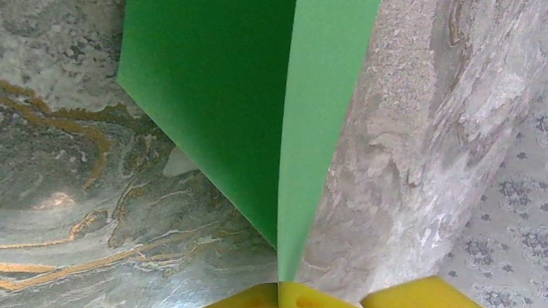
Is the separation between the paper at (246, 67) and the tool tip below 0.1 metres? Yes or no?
yes

